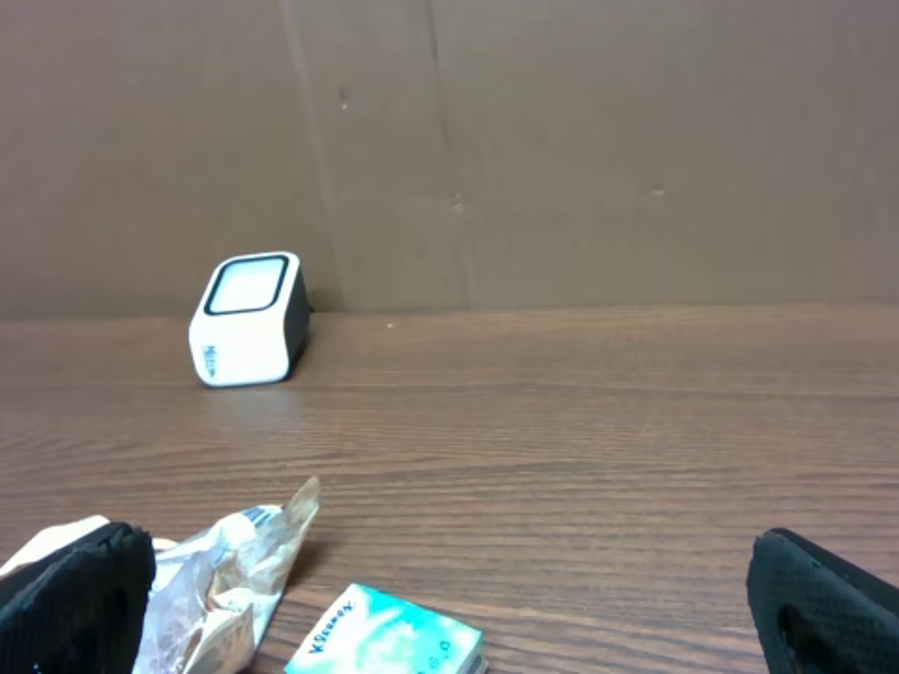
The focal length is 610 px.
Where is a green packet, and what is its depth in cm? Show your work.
Position in the image: (377, 635)
Edge pixels: (313, 629), (476, 629)
Apparent size = 476 − 313 = 163 px
Actual size ≈ 7.4 cm
Depth = focal length × actual size / apparent size = 610 × 7.4 / 163 = 27.7 cm
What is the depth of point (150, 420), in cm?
52.5
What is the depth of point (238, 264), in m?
0.606
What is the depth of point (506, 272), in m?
0.632
